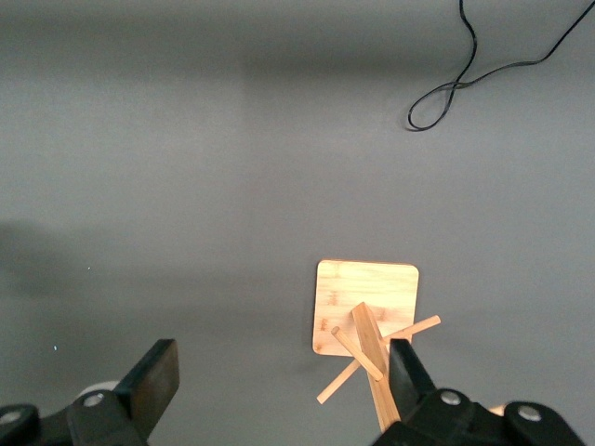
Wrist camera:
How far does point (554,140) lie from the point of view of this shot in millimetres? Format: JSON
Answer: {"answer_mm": 543}
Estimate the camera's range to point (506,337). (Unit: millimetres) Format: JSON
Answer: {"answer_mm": 588}
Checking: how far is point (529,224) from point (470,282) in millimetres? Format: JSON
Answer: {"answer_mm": 129}
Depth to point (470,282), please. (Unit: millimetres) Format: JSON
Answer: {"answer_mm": 578}
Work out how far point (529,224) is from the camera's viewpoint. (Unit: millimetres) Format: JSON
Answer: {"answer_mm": 562}
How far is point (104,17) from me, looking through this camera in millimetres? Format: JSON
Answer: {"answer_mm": 545}
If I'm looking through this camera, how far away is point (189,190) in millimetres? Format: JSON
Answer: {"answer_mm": 576}
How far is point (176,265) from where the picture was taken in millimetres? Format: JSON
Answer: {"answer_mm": 594}
